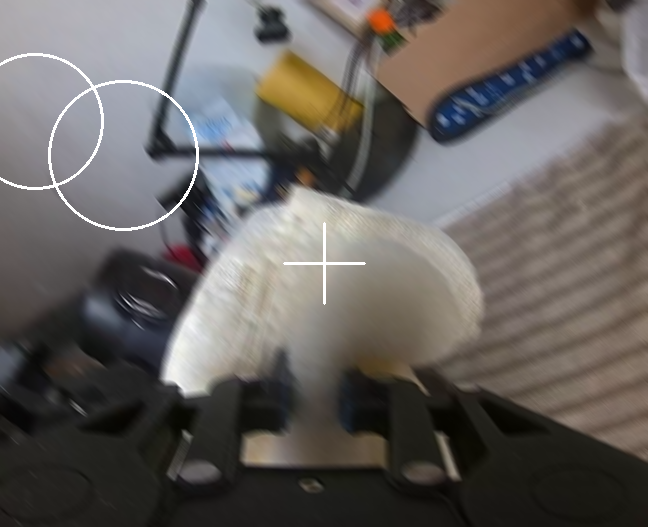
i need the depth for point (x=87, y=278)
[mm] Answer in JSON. {"result_mm": 1114}
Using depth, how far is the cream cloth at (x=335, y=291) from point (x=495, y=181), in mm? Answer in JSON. {"result_mm": 228}
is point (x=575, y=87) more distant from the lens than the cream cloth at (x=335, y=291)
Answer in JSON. {"result": true}
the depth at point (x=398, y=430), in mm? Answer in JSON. {"result_mm": 70}
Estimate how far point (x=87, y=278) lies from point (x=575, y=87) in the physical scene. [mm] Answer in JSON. {"result_mm": 1350}
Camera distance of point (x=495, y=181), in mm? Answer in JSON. {"result_mm": 290}
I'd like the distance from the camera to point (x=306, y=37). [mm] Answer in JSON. {"result_mm": 498}
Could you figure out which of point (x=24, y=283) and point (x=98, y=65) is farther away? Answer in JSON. {"result": "point (x=24, y=283)"}
